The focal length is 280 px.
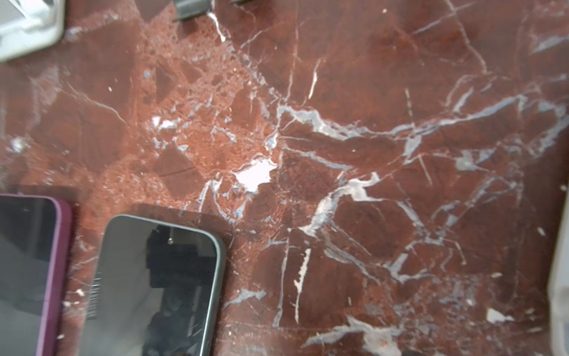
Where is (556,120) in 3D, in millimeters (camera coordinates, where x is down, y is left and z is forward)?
(-22, -112, 115)

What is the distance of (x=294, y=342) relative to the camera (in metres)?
0.120

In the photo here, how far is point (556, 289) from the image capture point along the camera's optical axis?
94 millimetres

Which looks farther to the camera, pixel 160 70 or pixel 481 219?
pixel 160 70

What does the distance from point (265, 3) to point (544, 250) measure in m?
0.175

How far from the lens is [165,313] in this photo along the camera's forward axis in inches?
5.24

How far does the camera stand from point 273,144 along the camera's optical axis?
0.145m

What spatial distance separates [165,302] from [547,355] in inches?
6.42

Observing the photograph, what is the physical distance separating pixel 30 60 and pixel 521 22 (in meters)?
0.295

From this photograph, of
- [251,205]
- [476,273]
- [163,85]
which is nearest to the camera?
[476,273]

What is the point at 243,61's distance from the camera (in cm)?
16.1

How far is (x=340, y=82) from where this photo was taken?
143 millimetres

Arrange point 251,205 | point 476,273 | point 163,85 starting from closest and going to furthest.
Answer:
point 476,273 → point 251,205 → point 163,85

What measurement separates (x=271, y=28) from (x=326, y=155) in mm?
76

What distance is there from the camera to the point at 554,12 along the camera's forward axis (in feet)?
0.407

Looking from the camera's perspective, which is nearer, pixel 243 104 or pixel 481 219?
pixel 481 219

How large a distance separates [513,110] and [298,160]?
0.095 metres

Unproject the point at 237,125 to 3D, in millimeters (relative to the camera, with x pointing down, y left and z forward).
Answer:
(-26, 25, 153)

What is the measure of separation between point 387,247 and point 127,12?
0.681 feet

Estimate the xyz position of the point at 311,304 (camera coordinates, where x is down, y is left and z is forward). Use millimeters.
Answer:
(55, -12, 122)

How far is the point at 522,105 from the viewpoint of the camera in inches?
4.69

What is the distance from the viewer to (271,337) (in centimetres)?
12.3
